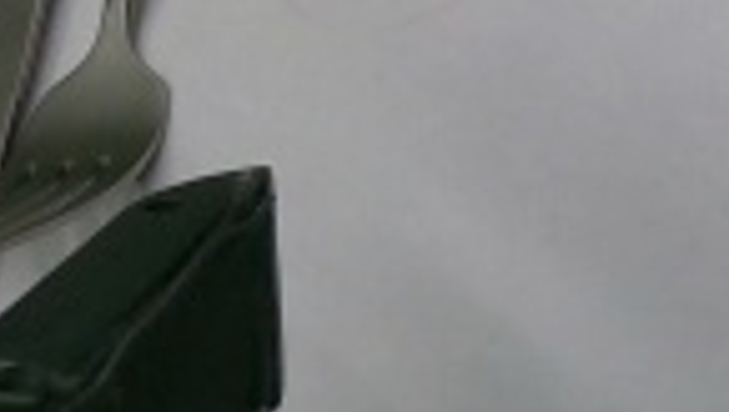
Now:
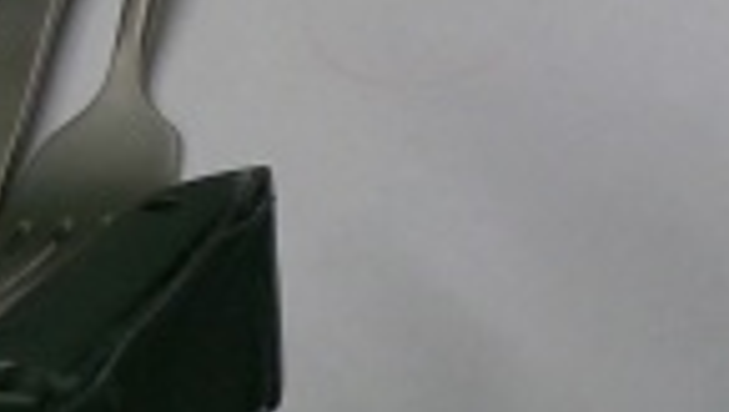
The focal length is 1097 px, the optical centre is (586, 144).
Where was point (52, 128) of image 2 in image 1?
[51, 82]
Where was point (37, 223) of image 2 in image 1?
[41, 165]
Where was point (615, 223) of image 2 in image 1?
[565, 138]
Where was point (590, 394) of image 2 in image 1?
[546, 283]
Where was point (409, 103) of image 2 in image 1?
[376, 44]
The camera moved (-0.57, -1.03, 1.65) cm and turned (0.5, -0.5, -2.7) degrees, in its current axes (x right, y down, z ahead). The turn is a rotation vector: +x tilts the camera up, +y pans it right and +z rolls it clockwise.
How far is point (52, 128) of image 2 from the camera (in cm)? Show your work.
In image 1: (51, 82)
Lens distortion: small
Corrected for the turn = (51, 82) rotated by (-0.5, 0.5, 2.7) degrees = (66, 67)
Parallax in y = 67 - 128 = -61 px
Pixels from centre = 67 - 144 = -77 px
Depth = (focal length * move down - pixels from centre * move ahead) / parallax = (1097 * (-1.03) - (-77) * 1.65) / (-61) = (-1129.91 - (-127.05)) / (-61) = -1002.86 / (-61) = 16.4 cm
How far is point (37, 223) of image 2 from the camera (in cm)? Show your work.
In image 1: (41, 165)
Lens distortion: small
Corrected for the turn = (41, 165) rotated by (-0.5, 0.5, 2.7) degrees = (52, 149)
Parallax in y = 149 - 223 = -74 px
Pixels from centre = 149 - 144 = 5 px
Depth = (focal length * move down - pixels from centre * move ahead) / parallax = (1097 * (-1.03) - 5 * 1.65) / (-74) = (-1129.91 - 8.25) / (-74) = -1138.16 / (-74) = 15.4 cm
